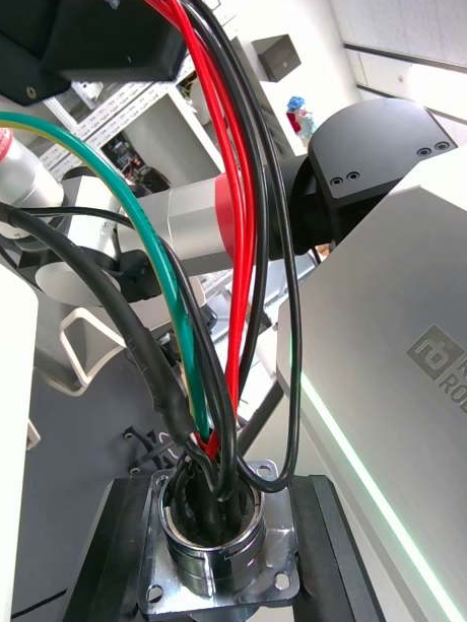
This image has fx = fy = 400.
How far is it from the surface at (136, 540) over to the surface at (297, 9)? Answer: 258.4 cm
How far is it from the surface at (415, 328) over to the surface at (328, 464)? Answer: 7.5 cm
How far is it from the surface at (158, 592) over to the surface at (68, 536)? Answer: 151.8 cm
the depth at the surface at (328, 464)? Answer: 18.8 cm
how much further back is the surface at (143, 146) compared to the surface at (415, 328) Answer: 236.1 cm
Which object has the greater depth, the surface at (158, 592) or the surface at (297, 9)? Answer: the surface at (297, 9)
